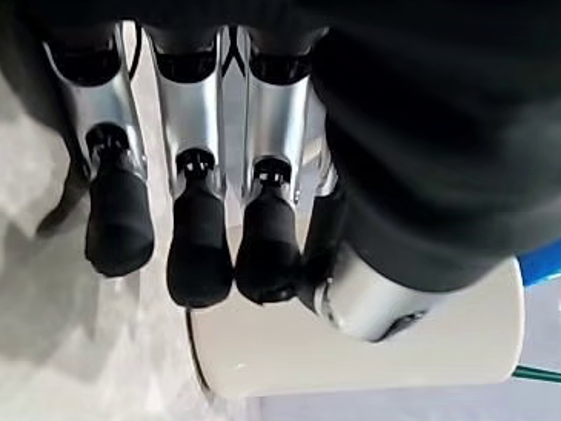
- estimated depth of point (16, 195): 9 cm.
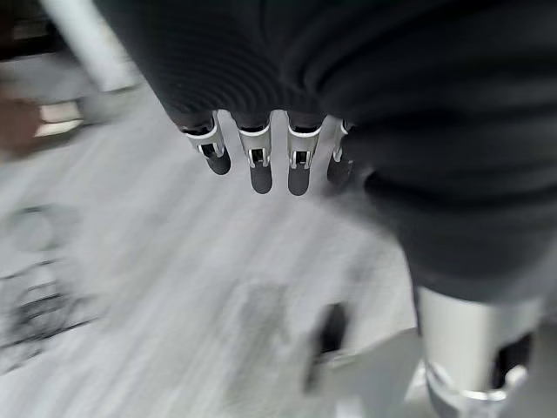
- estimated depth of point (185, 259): 72 cm.
